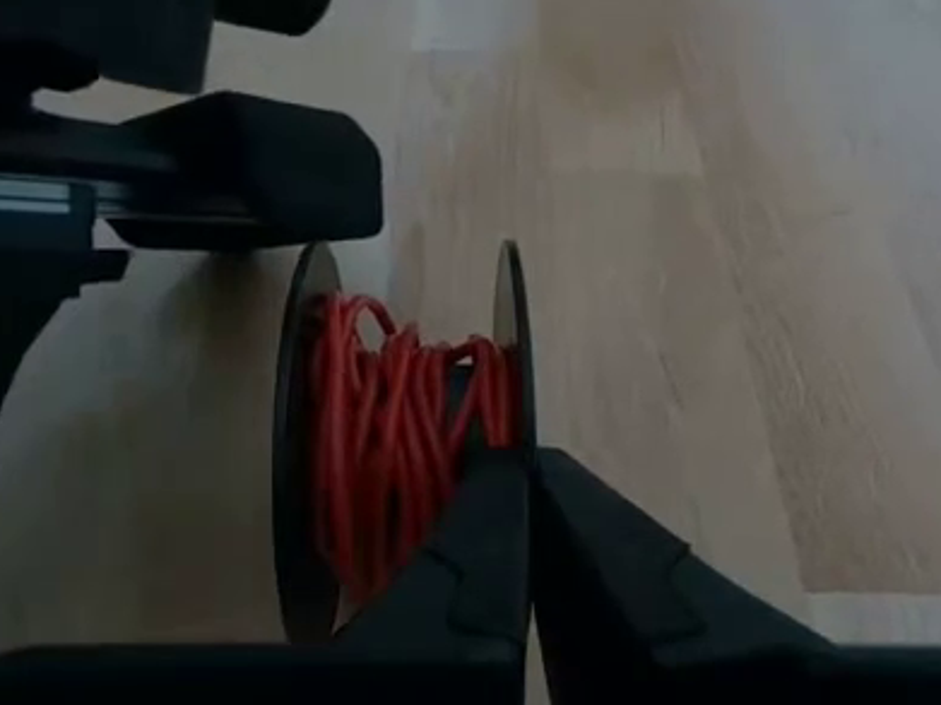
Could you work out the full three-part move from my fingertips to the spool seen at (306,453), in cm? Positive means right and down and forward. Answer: (-3.2, -0.1, 0.6)
